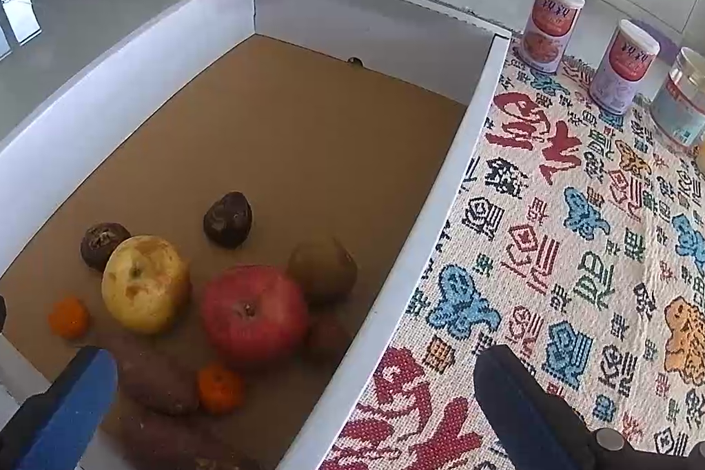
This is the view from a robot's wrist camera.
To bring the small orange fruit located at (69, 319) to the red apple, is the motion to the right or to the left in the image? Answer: Right
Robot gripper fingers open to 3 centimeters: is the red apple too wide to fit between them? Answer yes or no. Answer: Yes
